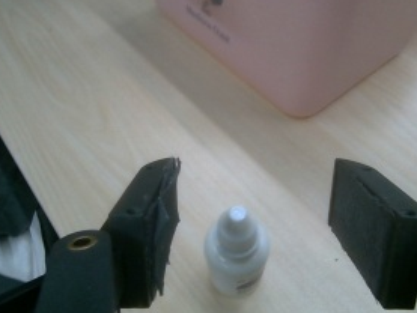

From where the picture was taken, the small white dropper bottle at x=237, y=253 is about 13.1 centimetres away.
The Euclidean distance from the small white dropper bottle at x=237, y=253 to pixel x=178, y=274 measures 7.6 centimetres.
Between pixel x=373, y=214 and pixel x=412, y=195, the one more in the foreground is pixel x=373, y=214.
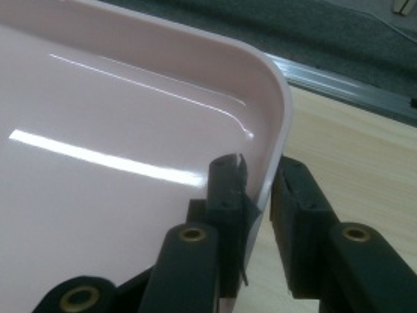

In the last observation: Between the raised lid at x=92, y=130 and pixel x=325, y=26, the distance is 125.6 centimetres.
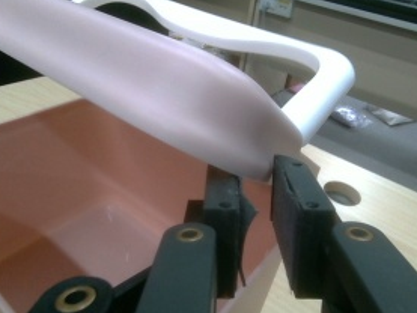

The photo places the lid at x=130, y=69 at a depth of 9.5 centimetres.
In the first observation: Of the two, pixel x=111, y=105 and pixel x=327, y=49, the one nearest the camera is pixel x=327, y=49.
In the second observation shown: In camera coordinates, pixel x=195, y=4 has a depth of 126.0 centimetres.
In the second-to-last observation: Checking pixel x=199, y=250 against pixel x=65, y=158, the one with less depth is pixel x=199, y=250.
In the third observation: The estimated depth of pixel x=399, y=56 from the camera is 133.5 centimetres.
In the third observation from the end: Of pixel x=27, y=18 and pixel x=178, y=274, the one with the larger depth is pixel x=27, y=18.
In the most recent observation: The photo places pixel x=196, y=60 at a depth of 9.0 centimetres.
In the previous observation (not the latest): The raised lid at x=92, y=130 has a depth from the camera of 17.7 centimetres.
